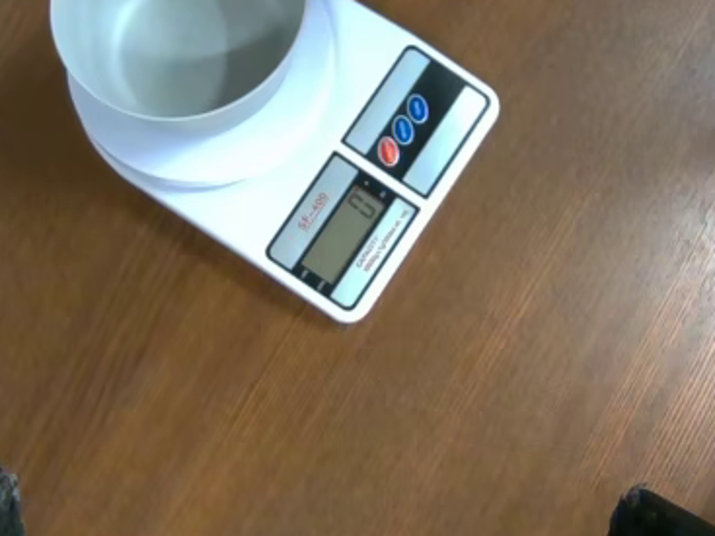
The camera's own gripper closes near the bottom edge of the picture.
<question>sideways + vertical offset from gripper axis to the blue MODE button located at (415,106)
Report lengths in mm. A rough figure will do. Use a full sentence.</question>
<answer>The alignment correction needed for the blue MODE button located at (415,106) in the gripper frame is 49 mm to the right and 13 mm up.</answer>
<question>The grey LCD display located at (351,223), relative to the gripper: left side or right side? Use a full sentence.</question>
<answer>To grasp the grey LCD display located at (351,223), the jaws have to slide right.</answer>
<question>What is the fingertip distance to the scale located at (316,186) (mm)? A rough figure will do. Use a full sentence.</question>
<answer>The distance from the fingertips to the scale located at (316,186) is 258 mm.</answer>
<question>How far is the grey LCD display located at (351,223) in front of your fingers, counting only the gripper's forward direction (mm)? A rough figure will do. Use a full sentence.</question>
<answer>To be level with the grey LCD display located at (351,223), the gripper must still advance 247 mm.</answer>
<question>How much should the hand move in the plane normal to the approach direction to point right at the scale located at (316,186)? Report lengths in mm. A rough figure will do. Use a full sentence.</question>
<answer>The sideways and vertical offset from the gripper's axis to the scale located at (316,186) is 4 mm to the left and 24 mm down.</answer>
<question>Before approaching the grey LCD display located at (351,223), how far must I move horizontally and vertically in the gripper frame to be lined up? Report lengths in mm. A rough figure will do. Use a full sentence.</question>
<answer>Aligning the claw with the grey LCD display located at (351,223) in the end effector's frame takes 14 mm to the right and 41 mm down.</answer>
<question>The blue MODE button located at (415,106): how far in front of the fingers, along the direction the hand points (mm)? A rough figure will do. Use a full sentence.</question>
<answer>Counting only the direction the gripper points, the blue MODE button located at (415,106) is ahead of the jaw tips by 283 mm.</answer>
